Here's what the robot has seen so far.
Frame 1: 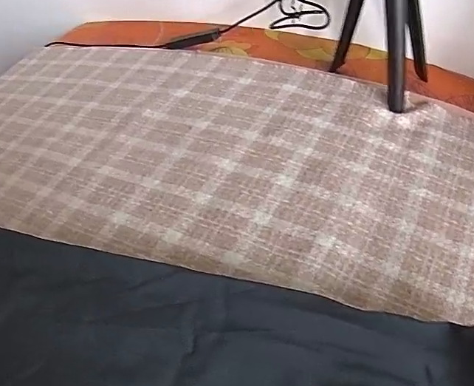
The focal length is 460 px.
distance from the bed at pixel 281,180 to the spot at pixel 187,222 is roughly 8 cm
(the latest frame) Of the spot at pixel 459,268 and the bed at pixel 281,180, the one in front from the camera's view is the spot at pixel 459,268.
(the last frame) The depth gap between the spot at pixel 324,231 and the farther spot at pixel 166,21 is 30 cm.
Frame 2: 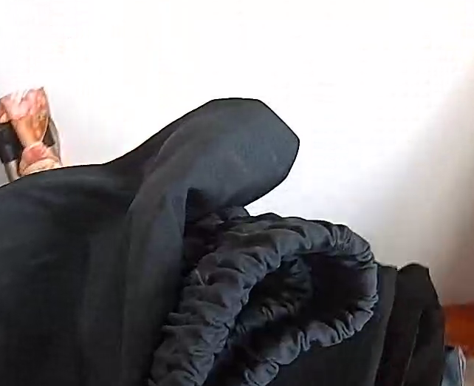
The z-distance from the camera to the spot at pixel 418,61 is 37 cm.
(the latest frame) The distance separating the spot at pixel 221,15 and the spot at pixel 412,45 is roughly 17 cm.
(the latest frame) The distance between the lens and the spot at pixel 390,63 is 38 cm.
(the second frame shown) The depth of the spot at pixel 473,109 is 38 cm.
